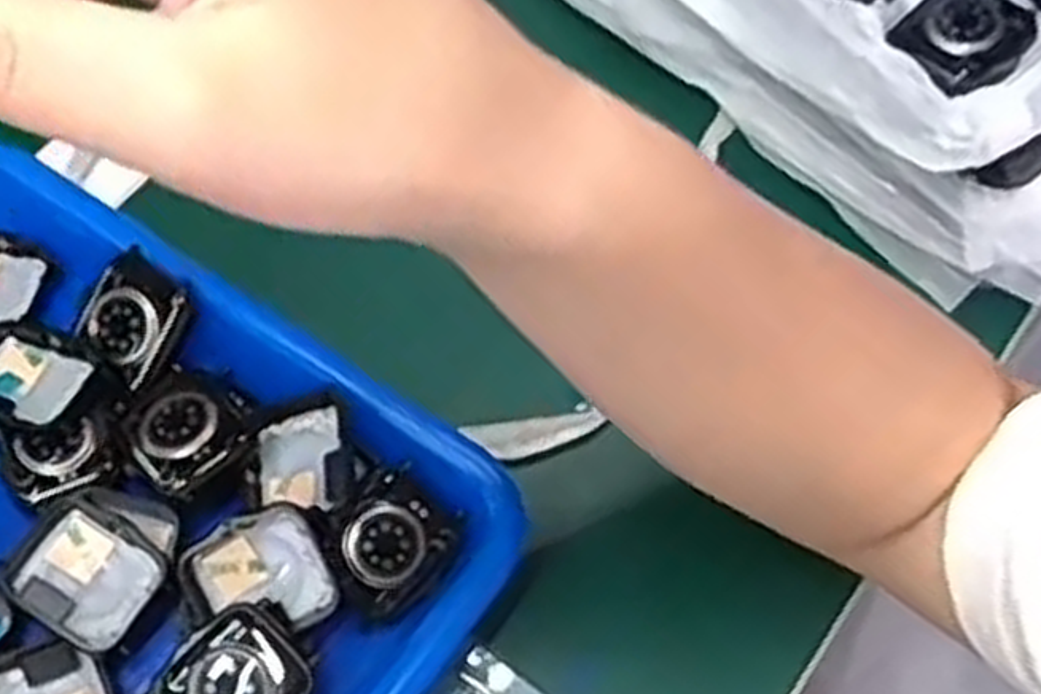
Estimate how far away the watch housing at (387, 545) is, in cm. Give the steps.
Endpoints: (439, 505), (348, 597)
Actual span: about 3.9 cm
Apparent span = sqrt((439 - 348)^2 + (597 - 505)^2) = 129 px
Focal length: about 1250 px
Depth = focal length * actual span / apparent span = 1250 * 3.9 / 129 = 37.8 cm
